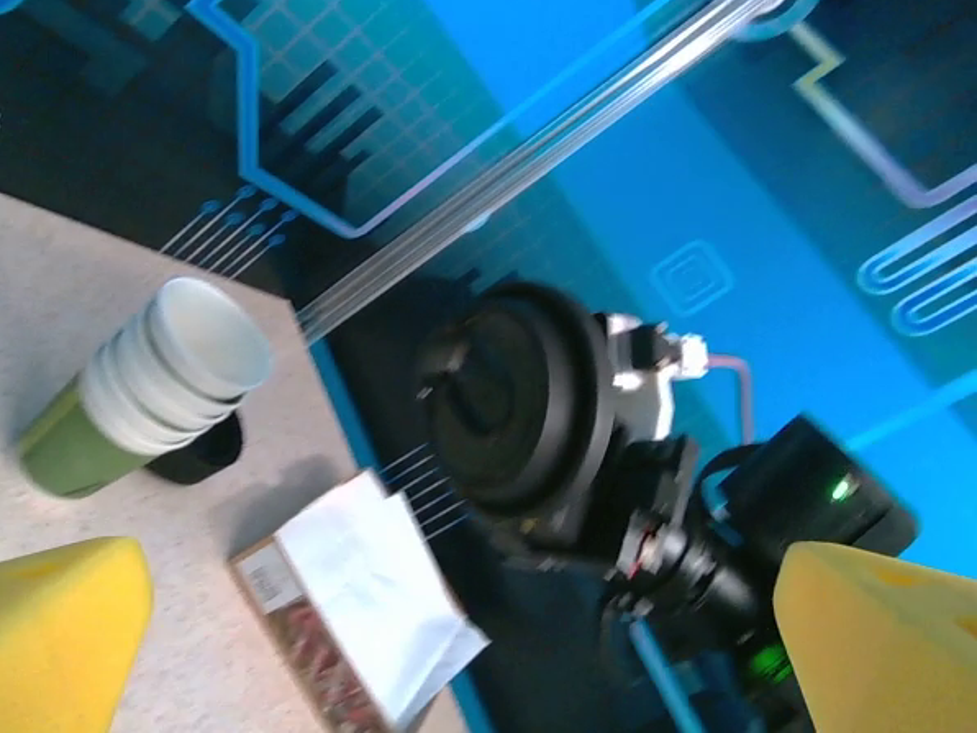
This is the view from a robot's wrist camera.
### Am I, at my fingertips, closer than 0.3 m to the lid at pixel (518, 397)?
yes

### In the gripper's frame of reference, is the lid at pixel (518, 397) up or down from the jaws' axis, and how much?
down: 0.044 m

